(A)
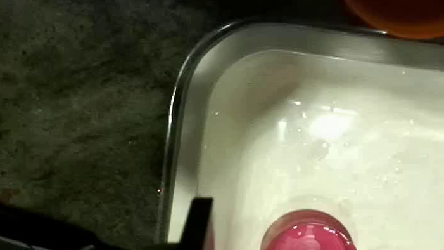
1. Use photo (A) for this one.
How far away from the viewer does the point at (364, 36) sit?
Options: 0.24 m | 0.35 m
0.35 m
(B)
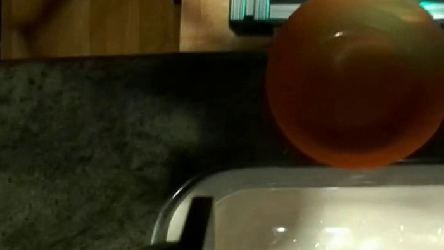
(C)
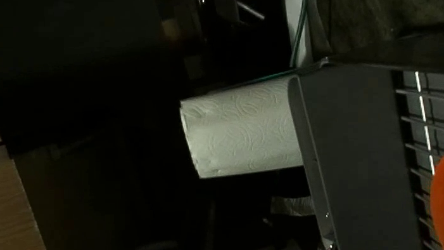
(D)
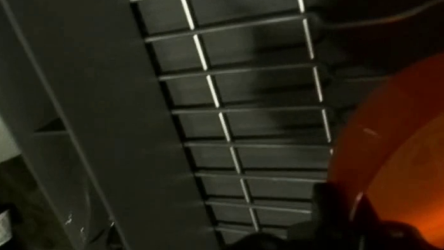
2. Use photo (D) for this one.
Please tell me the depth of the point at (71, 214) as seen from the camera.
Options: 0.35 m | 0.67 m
0.35 m
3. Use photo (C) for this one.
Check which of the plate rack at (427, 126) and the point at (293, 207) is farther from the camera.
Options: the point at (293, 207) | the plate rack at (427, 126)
the point at (293, 207)
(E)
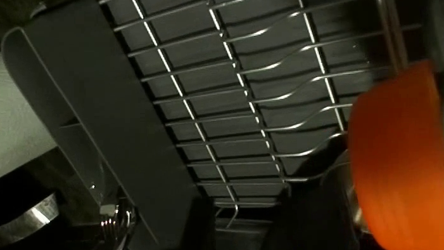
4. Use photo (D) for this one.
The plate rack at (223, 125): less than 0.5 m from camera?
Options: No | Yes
Yes
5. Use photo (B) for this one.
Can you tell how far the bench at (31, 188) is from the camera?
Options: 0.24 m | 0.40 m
0.40 m
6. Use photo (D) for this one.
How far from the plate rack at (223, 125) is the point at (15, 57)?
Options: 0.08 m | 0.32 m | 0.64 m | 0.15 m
0.15 m
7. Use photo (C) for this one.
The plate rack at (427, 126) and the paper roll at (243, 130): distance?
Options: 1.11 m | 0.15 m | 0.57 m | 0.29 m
0.29 m
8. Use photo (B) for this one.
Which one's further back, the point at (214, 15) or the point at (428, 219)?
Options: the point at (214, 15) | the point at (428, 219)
the point at (214, 15)
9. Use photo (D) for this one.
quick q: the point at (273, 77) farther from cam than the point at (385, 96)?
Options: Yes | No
Yes
